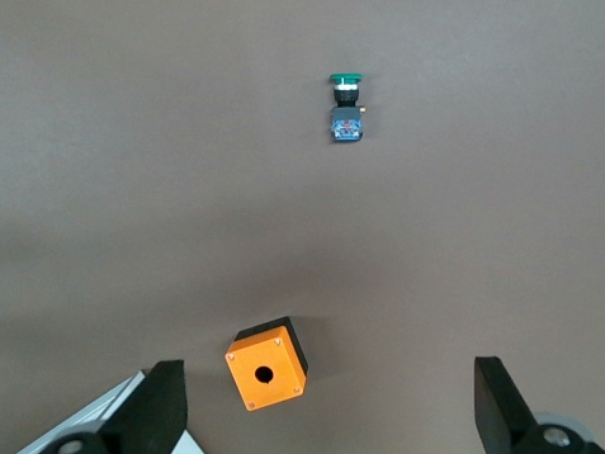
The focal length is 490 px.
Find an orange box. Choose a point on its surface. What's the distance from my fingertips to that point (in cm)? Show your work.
Where the fingertips would meet: at (330, 367), depth ≈ 16.4 cm
Orange box: at (265, 358), depth ≈ 57.9 cm
Ahead = object depth - fingertip depth = 57.9 - 16.4 = 41.5 cm
Right of the fingertips ≈ -10.4 cm
Down from the fingertips ≈ 14.1 cm
Distance = √(ahead² + right² + down²) = √(41.5² + (-10.4)² + 14.1²) = 45.0 cm
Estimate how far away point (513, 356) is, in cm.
64.4
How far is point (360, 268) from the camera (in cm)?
62.7
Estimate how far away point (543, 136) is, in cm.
60.0
